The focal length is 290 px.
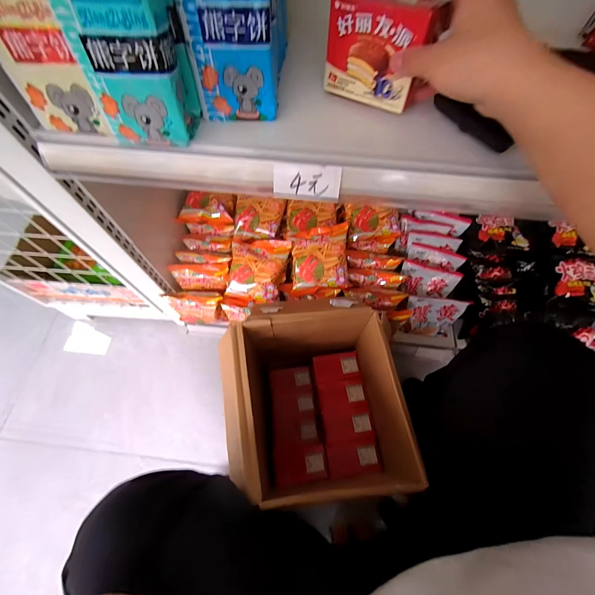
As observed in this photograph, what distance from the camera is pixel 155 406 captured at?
0.80 metres

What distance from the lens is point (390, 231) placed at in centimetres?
70.0

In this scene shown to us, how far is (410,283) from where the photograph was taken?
712 mm

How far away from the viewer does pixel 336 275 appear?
63.9 centimetres

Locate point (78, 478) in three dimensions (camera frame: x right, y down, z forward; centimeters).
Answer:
(-54.7, 45.1, 72.6)

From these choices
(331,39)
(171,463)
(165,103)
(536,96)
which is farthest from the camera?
(171,463)

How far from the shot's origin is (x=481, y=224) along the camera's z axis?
70.0cm

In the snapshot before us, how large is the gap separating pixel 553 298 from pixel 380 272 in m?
0.39

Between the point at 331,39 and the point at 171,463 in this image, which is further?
the point at 171,463

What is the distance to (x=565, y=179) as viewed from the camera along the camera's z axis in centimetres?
23.7

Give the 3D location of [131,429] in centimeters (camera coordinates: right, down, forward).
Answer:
(-44.2, 35.1, 77.5)

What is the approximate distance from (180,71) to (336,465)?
66.9cm

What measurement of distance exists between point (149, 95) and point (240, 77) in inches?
3.68

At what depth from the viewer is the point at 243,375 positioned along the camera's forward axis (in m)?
0.47

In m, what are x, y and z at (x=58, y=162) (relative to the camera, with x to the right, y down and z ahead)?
(-0.294, -0.166, 0.358)

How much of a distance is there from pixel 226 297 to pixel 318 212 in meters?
0.29

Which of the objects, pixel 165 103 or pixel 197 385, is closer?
pixel 165 103

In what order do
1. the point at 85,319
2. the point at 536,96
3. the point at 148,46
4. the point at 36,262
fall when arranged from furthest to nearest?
the point at 85,319 > the point at 36,262 > the point at 148,46 > the point at 536,96

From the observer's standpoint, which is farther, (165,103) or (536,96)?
(165,103)

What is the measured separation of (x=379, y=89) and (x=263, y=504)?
53.5cm

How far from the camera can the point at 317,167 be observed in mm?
320

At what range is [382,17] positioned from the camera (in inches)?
11.18

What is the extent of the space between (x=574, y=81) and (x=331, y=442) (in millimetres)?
617
